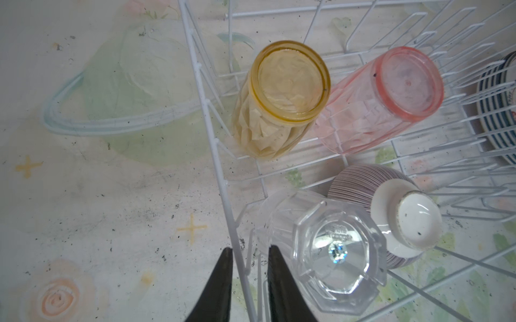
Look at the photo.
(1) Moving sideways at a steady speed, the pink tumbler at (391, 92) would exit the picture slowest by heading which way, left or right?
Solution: left
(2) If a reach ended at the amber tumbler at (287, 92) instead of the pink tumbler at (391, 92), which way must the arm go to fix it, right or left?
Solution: right
